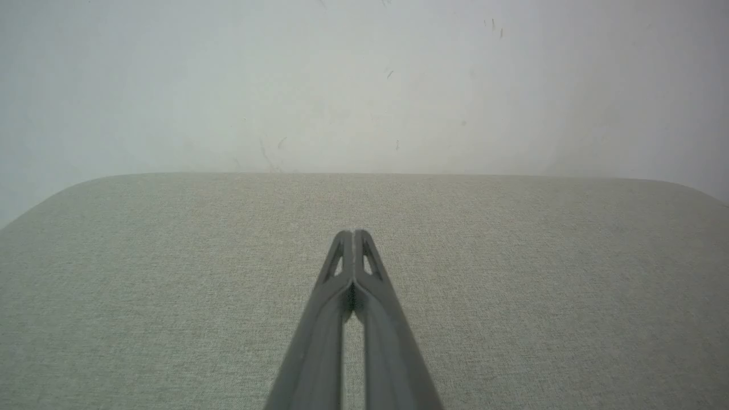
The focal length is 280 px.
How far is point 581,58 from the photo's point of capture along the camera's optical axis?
0.48m

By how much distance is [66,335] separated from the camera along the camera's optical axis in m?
0.19

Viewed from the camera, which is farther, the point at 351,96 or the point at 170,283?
the point at 351,96

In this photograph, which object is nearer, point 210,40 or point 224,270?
point 224,270

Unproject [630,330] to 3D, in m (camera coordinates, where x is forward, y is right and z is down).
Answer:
(0.200, 0.200, 0.101)

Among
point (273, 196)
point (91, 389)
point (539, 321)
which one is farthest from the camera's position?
point (273, 196)

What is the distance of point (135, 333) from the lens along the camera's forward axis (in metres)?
0.19

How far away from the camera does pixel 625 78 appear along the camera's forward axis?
50.9 centimetres

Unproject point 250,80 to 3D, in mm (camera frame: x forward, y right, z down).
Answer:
(478, -193, -200)

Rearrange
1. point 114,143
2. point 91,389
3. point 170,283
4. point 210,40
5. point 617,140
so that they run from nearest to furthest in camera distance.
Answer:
point 91,389, point 170,283, point 210,40, point 114,143, point 617,140

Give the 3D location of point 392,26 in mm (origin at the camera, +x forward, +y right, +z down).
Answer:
(443, 45, -270)

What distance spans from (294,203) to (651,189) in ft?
1.75

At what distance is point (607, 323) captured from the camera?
0.20 m

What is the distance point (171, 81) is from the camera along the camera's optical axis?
47.2cm

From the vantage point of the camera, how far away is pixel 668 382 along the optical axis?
0.560 ft

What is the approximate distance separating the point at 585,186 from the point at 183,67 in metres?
0.66

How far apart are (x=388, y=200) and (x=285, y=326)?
0.629 feet

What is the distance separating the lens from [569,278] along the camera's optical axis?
23.9 cm

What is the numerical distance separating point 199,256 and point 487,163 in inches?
21.74

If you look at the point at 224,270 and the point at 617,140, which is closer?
the point at 224,270

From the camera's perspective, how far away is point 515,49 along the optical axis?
47.2 centimetres

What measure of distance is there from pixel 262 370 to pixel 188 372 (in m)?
0.05

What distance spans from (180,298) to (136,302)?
33mm
